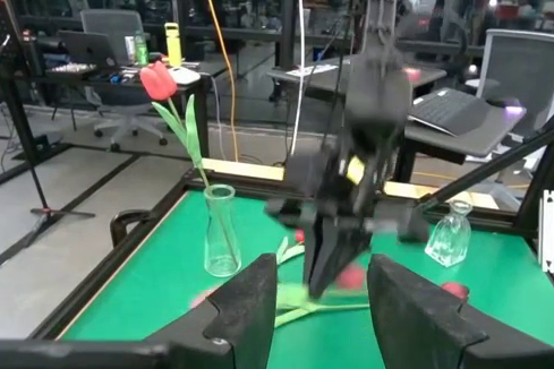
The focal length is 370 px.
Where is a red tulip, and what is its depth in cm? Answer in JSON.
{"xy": [156, 79], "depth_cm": 46.5}
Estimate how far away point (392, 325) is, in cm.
8.6
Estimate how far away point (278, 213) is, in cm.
42.3
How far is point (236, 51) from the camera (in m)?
3.38
